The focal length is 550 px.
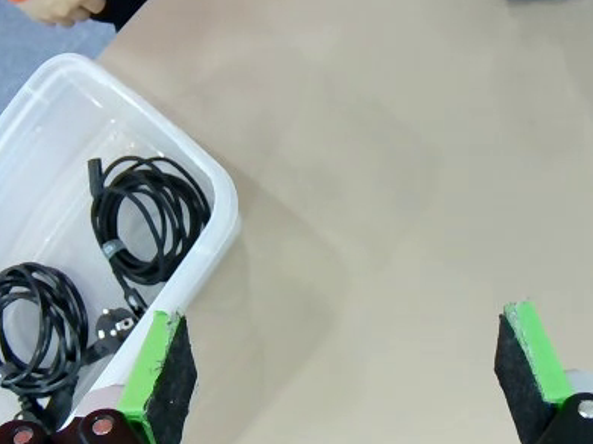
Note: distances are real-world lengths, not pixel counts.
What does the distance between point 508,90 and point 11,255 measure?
49.2 cm

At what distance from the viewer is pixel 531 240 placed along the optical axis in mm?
434

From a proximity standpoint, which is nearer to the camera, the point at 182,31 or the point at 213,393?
the point at 213,393

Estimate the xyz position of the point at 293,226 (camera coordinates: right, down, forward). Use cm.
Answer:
(-0.3, 0.4, 47.0)

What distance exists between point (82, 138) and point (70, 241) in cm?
9.7

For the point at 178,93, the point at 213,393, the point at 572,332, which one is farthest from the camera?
the point at 178,93

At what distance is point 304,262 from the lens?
46.5cm

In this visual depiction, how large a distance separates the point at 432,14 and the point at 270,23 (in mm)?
153

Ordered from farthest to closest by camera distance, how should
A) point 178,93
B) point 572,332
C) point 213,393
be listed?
point 178,93
point 213,393
point 572,332

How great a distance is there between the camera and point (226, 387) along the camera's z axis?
1.520 ft

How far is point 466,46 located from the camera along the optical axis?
0.463 m

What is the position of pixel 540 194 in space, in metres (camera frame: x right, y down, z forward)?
(0.208, -0.021, 0.437)

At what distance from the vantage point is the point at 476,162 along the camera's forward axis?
17.71 inches

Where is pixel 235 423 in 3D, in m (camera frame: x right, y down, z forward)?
(-0.055, 0.176, 0.458)

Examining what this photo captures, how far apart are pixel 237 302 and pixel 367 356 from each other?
0.393 ft

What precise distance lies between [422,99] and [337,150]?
8.8cm

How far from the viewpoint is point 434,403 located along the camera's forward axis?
43.2 cm

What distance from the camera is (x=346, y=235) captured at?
18.18 inches

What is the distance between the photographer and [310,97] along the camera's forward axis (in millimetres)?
482

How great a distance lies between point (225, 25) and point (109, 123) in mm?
145

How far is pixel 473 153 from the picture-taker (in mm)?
451

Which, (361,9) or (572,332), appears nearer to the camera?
(572,332)
